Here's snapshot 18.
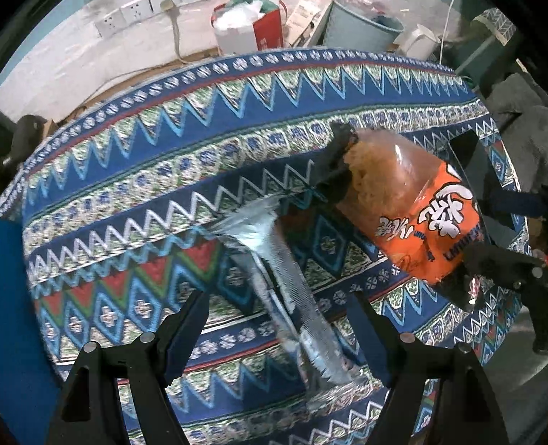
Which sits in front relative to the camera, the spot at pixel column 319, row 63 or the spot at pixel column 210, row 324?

the spot at pixel column 210, row 324

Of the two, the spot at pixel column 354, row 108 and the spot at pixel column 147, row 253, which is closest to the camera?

the spot at pixel column 147, row 253

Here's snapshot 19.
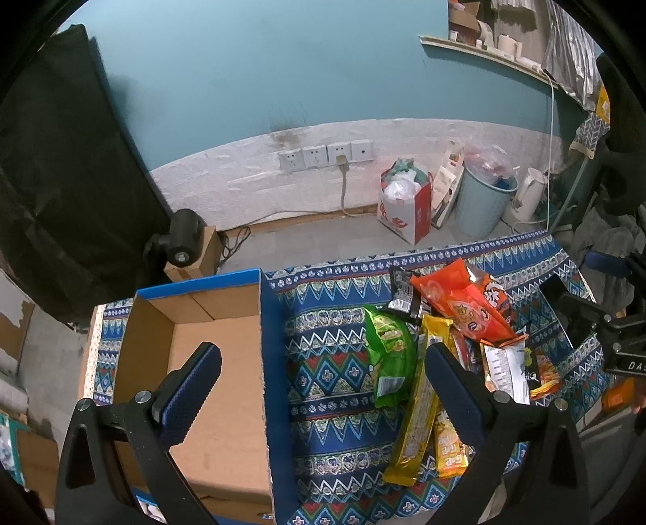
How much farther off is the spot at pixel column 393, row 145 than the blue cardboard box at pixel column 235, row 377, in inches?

18.1 inches

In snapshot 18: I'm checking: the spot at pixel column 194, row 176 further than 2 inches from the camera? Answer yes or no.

yes

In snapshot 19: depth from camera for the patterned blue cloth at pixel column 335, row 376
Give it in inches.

12.0 inches

